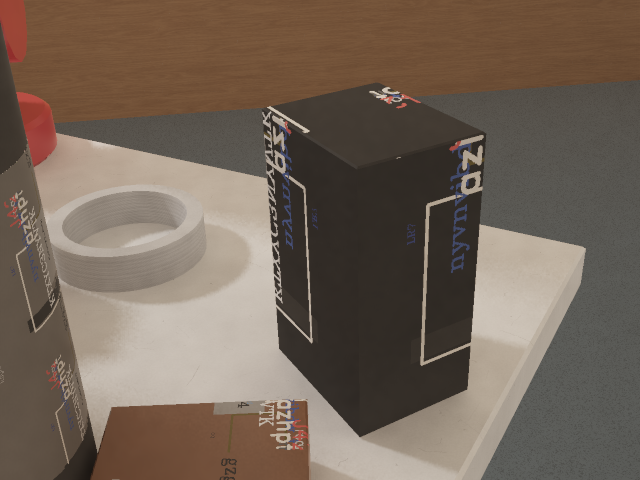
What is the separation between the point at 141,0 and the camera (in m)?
3.052

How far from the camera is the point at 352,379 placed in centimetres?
34.7

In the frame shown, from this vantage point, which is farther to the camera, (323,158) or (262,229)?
(262,229)

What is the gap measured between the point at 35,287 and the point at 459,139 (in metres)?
0.165

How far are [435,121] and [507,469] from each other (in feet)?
4.378

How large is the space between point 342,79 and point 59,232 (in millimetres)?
2902

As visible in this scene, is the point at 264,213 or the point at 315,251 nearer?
the point at 315,251

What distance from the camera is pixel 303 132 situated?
1.065 feet

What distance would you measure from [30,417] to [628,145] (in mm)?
2876

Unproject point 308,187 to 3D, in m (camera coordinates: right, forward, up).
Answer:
(-0.005, 0.333, 0.022)

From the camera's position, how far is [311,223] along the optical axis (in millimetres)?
340

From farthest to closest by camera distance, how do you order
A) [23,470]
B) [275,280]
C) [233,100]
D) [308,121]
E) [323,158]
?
1. [233,100]
2. [275,280]
3. [308,121]
4. [323,158]
5. [23,470]

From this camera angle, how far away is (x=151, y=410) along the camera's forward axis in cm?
32.6

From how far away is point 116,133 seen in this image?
10.232 ft

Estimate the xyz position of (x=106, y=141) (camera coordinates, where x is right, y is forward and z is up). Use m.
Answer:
(-0.807, 3.050, 0.372)

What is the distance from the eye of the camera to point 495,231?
51.8 centimetres

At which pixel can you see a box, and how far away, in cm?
(374, 248), 31.4 cm

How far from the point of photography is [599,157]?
109.32 inches
